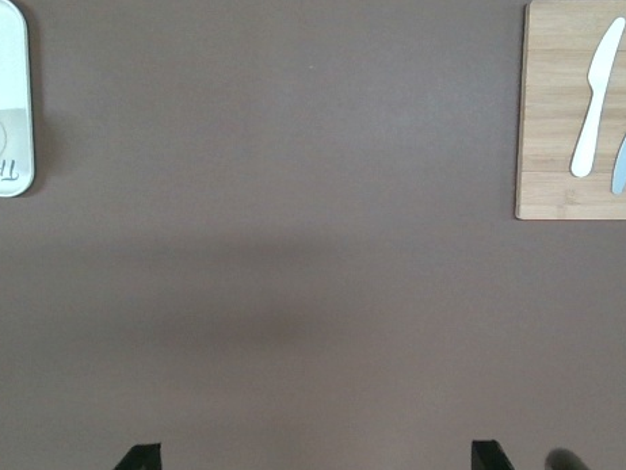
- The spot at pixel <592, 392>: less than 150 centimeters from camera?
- Yes
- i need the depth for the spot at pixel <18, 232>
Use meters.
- 0.652 meters, roughly.
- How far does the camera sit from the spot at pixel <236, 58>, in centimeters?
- The depth is 60.7 centimeters.
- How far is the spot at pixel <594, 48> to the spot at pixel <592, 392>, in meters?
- I get 0.410 meters.
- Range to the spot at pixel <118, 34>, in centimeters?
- It's 61.4 centimeters away.
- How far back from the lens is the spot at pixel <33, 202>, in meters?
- It's 0.646 meters away.
